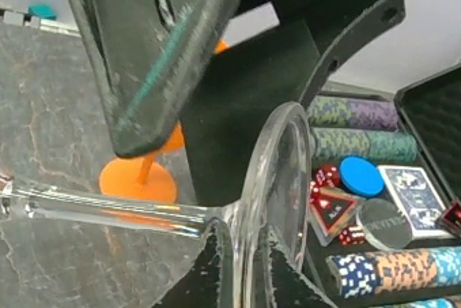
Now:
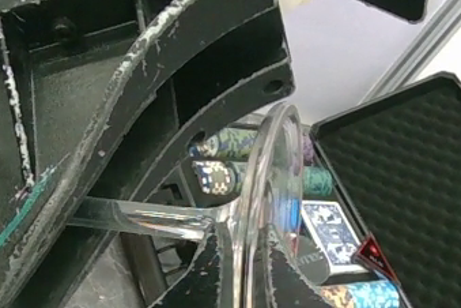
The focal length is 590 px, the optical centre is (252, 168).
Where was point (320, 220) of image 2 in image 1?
[403, 185]
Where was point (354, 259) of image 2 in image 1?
[438, 224]
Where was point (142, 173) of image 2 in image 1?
moved
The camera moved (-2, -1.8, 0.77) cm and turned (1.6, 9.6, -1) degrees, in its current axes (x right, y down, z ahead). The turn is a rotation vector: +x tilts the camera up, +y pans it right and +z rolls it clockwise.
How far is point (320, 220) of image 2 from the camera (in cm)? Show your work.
In image 1: (403, 185)
Lens distortion: small
Without the rotation = (403, 185) rotated by (-1.6, -9.6, 1) degrees = (301, 203)
Shift in x = 301 − 320 = -19 px
Pixels from centre = 301 − 252 = 49 px
Depth = (focal length × move right − pixels from centre × move ahead) / shift = (590 × (-2) − 49 × 0.77) / (-19) = (-1180 − 37.73) / (-19) = -1217.73 / (-19) = 64.1 cm
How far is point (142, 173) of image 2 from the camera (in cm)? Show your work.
In image 1: it moved, so can't triangulate
Depth ≈ 17.8 cm
